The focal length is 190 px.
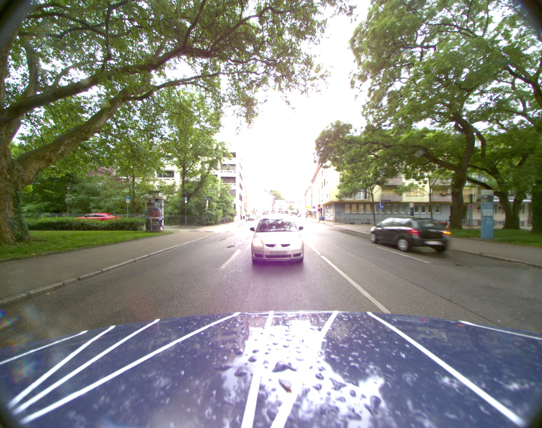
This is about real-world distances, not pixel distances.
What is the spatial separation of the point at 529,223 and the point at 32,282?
75.8 ft

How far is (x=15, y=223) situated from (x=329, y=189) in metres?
34.3

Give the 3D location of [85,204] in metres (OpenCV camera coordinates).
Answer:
(-25.59, -1.55, 26.08)

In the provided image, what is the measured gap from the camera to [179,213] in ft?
82.1

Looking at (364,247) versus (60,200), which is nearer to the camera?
(364,247)

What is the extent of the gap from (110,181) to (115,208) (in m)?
3.76

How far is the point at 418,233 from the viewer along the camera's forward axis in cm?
715

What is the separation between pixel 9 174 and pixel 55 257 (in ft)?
11.8

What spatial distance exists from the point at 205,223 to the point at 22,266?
18222mm

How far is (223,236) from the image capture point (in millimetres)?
15226

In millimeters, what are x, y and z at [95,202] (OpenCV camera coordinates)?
(-22975, -1770, 24807)

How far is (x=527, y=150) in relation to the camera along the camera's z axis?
526 inches

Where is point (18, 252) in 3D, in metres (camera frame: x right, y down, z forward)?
(-8.62, 1.25, 6.46)

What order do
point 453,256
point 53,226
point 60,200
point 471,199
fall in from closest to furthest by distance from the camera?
1. point 453,256
2. point 53,226
3. point 471,199
4. point 60,200

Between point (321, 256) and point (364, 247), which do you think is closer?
point (321, 256)

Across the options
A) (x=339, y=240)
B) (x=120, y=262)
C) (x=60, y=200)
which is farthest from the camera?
(x=60, y=200)

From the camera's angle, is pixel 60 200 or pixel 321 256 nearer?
pixel 321 256

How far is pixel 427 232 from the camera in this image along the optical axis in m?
7.03

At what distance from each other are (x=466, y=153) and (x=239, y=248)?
17547 millimetres

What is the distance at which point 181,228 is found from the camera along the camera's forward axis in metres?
20.0

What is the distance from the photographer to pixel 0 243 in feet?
21.9

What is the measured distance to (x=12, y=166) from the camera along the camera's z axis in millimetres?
7177

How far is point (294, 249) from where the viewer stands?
591cm
